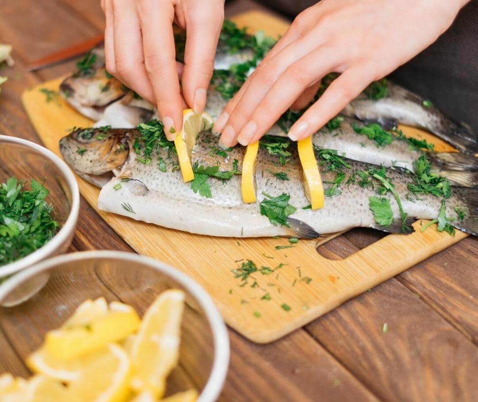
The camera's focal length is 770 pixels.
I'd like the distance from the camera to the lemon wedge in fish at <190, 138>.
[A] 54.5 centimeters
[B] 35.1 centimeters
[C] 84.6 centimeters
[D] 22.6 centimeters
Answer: A
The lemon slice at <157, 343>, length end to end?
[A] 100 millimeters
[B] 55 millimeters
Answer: B
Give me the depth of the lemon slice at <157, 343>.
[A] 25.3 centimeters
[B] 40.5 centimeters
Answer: B
